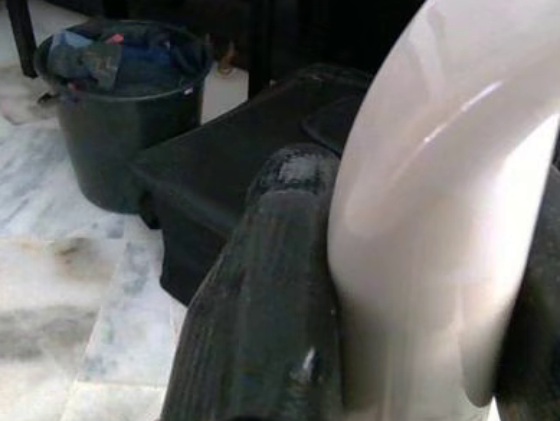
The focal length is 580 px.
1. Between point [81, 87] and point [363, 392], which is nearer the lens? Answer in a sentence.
The closer one is point [363, 392].
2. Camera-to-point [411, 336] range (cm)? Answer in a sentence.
The depth is 6.2 cm.
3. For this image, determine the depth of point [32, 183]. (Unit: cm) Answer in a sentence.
The camera is 111.1 cm from point [32, 183].
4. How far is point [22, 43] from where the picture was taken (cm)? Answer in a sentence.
It's 133.5 cm away.
